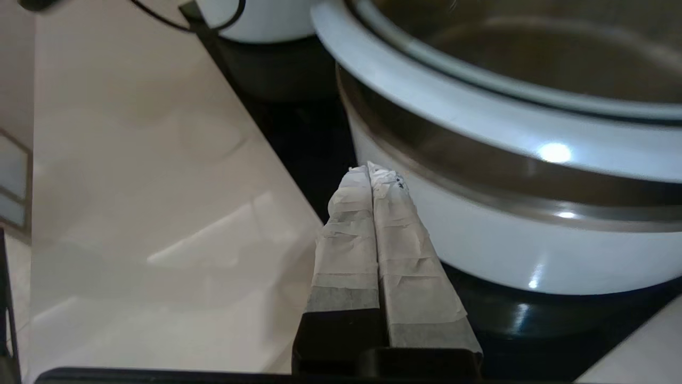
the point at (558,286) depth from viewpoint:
23.6 centimetres
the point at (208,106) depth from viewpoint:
44.9 centimetres
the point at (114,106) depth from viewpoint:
47.7 centimetres
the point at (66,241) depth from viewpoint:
34.3 centimetres
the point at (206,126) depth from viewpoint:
42.6 centimetres
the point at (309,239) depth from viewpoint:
31.7 centimetres
